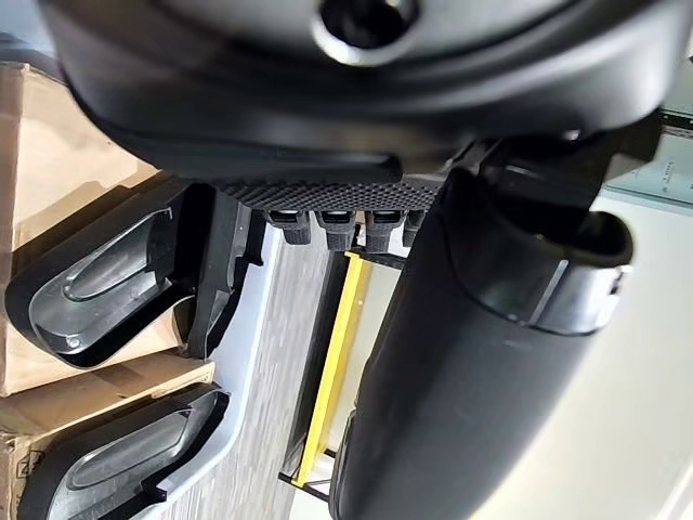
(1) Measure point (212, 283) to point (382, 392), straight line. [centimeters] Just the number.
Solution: 41.5
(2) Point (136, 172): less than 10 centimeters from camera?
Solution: nope
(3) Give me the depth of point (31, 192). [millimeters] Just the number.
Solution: 280
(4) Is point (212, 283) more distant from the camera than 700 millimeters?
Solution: nope
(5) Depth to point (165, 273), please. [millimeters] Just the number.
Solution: 406
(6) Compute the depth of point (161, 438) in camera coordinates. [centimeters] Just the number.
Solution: 40.8
